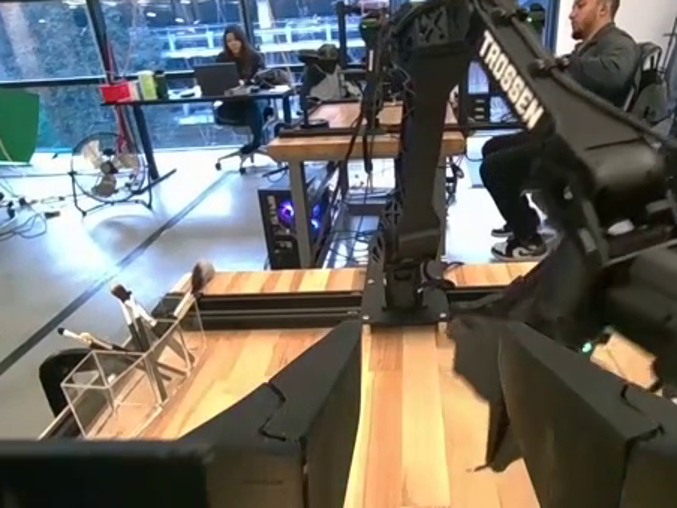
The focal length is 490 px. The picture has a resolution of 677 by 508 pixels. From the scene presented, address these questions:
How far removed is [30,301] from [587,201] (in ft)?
10.022

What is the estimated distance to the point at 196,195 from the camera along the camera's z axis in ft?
13.882

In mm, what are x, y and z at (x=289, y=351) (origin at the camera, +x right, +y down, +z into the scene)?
(-64, 132, 667)

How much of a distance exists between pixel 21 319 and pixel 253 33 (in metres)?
2.853

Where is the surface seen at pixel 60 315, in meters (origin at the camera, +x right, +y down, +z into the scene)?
(-1.388, 0.310, 2.579)

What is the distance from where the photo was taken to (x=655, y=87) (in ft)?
6.357

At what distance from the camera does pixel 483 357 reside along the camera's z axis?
330mm

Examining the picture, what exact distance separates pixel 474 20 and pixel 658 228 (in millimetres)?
224

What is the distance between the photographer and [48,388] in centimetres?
64.0

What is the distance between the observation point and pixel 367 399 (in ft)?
1.838

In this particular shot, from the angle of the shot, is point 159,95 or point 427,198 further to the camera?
point 159,95

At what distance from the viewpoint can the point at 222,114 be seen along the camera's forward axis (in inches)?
160.68

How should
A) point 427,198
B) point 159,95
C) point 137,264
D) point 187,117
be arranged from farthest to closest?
point 187,117 > point 159,95 > point 137,264 > point 427,198

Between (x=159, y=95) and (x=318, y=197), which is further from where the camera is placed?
(x=159, y=95)

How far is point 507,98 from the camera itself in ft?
1.190

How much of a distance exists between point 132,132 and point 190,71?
729 mm

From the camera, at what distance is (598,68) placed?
74.74 inches

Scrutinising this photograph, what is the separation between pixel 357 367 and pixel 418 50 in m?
0.426

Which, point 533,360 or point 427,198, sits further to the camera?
point 427,198

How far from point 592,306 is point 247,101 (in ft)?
13.114

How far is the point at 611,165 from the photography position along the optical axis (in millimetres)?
292

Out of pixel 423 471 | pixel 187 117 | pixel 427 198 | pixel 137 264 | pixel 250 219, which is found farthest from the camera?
pixel 187 117

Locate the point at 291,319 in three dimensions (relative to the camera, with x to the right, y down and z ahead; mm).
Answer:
(-67, 96, 717)
